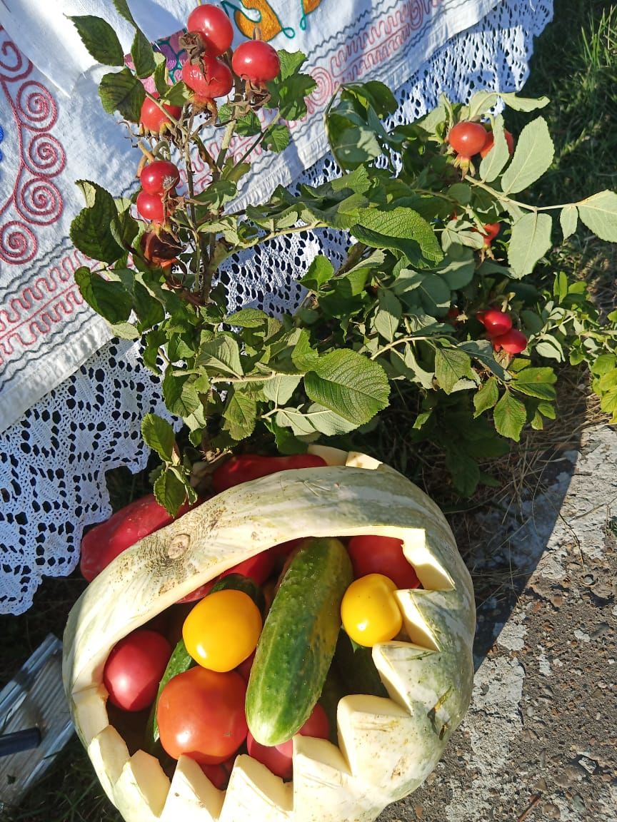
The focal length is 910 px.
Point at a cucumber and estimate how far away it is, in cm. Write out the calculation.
Position in the image: (297, 642)
Opposite edges: (266, 744), (330, 536)
Span in the image = √((330 − 266)² + (744 − 536)²) = 218 px
True span ≈ 12.7 cm
Distance from the camera = focal length × true span / span in the image = 910 × 12.7 / 218 = 53.0 cm
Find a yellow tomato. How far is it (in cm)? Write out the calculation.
Position in the image: (222, 630)
Opposite edges: (198, 663), (248, 594)
Span in the image = √((248 − 198)² + (663 − 594)²) = 85 px
True span ≈ 5.0 cm
Distance from the camera = focal length × true span / span in the image = 910 × 5.0 / 85 = 53.5 cm
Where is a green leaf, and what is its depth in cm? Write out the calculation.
Position in the image: (348, 385)
Opposite edges: (309, 371), (387, 400)
Span in the image = √((387 − 309)² + (400 − 371)²) = 83 px
True span ≈ 4.5 cm
Distance from the camera = focal length × true span / span in the image = 910 × 4.5 / 83 = 49.3 cm
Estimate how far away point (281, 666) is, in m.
0.520
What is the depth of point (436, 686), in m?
0.531
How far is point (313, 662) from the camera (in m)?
0.534
